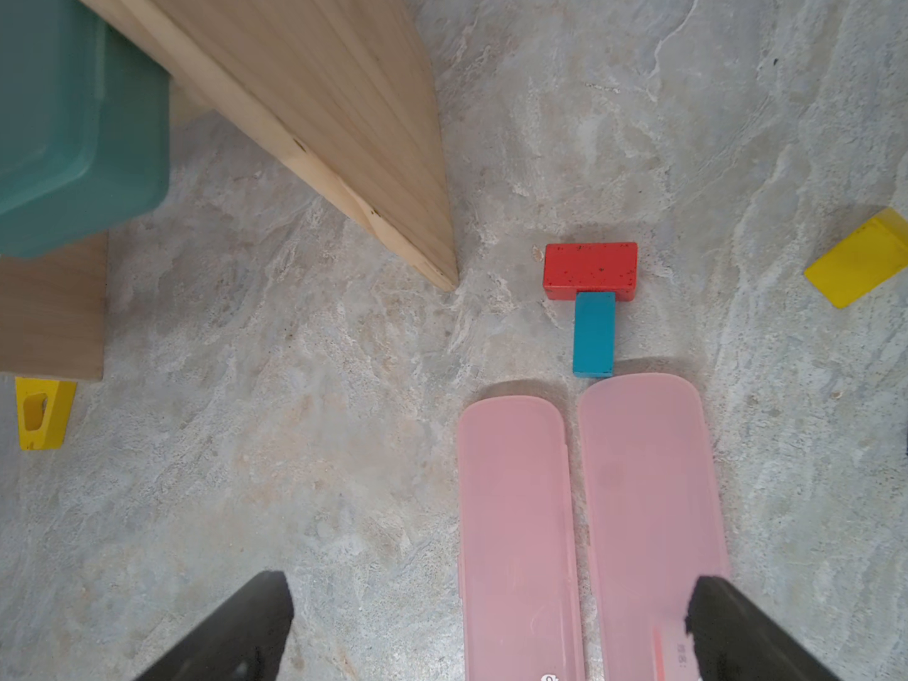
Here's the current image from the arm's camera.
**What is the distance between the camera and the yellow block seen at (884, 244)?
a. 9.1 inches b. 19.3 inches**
a.

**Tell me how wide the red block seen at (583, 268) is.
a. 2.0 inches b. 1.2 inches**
b.

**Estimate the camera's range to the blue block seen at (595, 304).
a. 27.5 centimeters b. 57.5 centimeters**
a.

